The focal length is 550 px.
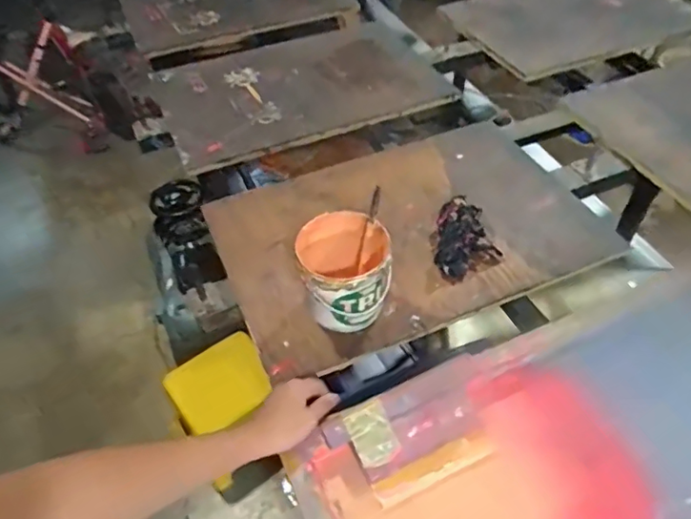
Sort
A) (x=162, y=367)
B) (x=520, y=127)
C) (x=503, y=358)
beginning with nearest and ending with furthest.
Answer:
(x=503, y=358) < (x=520, y=127) < (x=162, y=367)

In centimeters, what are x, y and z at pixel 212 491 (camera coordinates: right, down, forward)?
(-37.5, 65.2, 155.6)

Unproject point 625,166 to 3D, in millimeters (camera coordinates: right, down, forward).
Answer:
(531, -176, 1049)

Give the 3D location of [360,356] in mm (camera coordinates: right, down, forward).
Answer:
(21, 134, 765)

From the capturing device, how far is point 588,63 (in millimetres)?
1350

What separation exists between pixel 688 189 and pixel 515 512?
771 mm

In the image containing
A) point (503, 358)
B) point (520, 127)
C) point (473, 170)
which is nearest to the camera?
point (503, 358)

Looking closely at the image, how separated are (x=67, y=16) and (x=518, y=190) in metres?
2.32

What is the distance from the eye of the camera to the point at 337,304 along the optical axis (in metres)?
0.74

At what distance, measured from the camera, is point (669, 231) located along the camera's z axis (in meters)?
2.44

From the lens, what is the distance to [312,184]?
1.03 m

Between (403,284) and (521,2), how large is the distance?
120.9 cm

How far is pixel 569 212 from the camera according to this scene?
90.8 centimetres

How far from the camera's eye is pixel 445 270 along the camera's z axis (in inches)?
33.38

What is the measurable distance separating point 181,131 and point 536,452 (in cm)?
92.3

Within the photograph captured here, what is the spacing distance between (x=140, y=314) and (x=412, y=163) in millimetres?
1354

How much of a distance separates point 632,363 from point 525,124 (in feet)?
2.50

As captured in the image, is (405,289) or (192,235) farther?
(192,235)

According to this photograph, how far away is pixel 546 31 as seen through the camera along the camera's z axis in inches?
64.49

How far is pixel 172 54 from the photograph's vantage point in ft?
4.74

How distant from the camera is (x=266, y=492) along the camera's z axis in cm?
154.1

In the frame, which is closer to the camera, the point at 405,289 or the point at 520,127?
the point at 405,289
